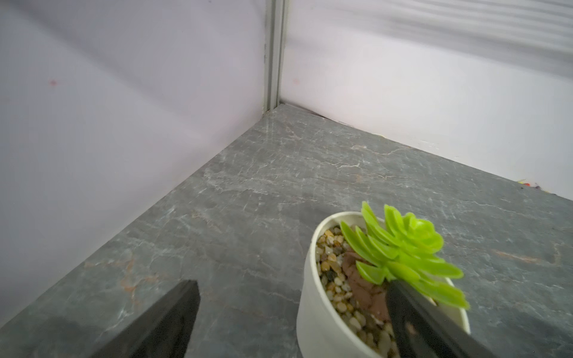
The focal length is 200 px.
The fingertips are 10.6 cm off the table.
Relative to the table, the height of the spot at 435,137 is 2.5 cm.
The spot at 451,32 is 18.1 cm above the table.
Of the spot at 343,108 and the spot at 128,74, the spot at 128,74 is higher.
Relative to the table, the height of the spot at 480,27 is 19.2 cm.
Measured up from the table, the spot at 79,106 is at 11.1 cm.
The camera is 20.7 cm above the table.
